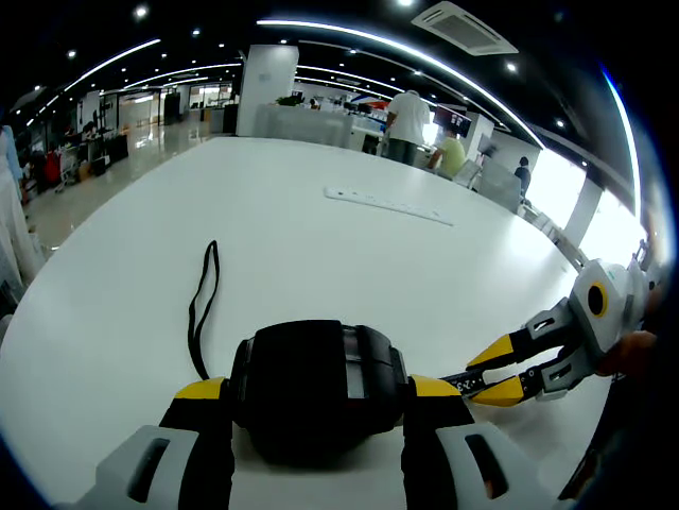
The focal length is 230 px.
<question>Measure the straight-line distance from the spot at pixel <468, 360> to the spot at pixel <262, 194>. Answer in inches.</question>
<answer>about 14.9 in</answer>
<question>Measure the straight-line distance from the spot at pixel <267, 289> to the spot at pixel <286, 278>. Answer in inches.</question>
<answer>about 0.9 in</answer>
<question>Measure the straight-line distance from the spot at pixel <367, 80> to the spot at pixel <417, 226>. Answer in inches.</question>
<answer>about 268.0 in</answer>
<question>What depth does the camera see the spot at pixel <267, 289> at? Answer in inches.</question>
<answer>about 8.2 in</answer>
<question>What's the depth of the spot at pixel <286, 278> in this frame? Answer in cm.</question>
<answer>about 22.3 cm</answer>
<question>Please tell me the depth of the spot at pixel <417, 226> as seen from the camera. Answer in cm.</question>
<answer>about 37.8 cm</answer>
